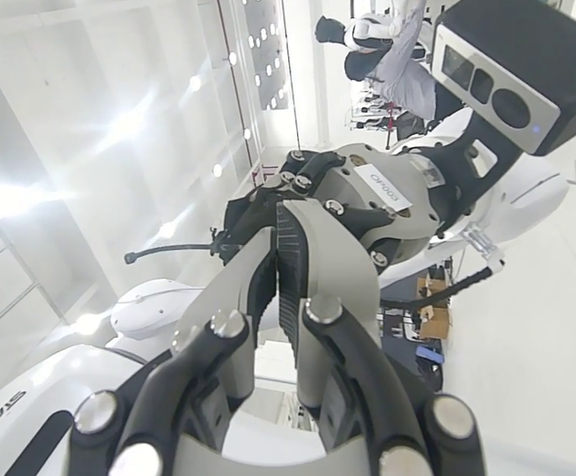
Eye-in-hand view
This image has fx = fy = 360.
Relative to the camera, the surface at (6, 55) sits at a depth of 3.4 m.
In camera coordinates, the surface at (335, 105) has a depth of 6.8 m.
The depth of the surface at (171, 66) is 5.3 m.
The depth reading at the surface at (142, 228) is 5.2 m.
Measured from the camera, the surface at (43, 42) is 3.7 m away.
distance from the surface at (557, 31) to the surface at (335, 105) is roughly 7.1 m
